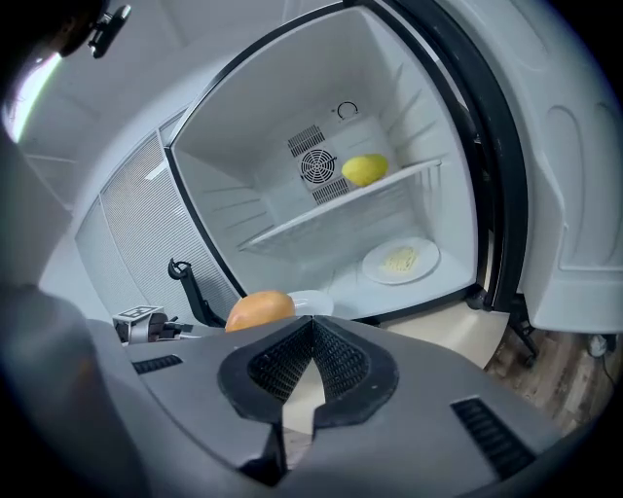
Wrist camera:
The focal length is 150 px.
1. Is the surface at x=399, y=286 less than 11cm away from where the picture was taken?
No
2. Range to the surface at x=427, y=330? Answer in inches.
6.7
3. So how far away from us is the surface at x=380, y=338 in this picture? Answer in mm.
69
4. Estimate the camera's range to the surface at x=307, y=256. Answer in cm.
41.6
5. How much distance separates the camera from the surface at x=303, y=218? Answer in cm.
21.3
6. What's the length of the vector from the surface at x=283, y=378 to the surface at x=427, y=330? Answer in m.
0.222
